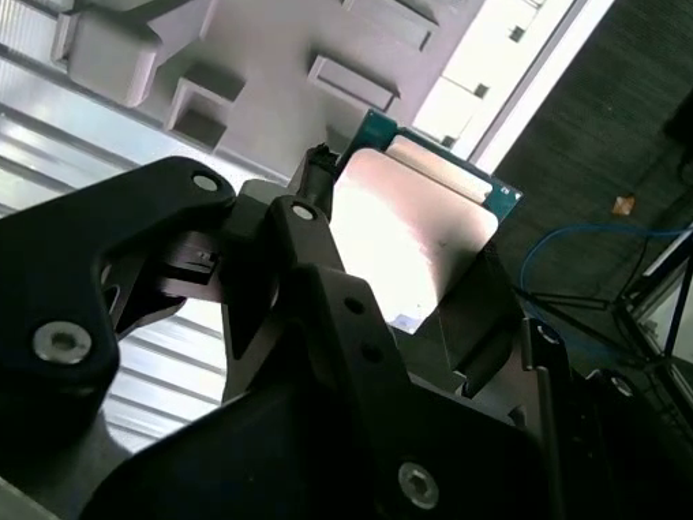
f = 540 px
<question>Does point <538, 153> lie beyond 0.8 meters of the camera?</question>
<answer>Yep</answer>
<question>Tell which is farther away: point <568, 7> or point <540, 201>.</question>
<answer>Point <540, 201>, it's more distant.</answer>
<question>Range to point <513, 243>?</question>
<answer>Around 1.38 meters.</answer>
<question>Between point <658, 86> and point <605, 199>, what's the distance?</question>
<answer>About 0.28 meters apart.</answer>
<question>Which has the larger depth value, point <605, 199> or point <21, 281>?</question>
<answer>point <605, 199></answer>
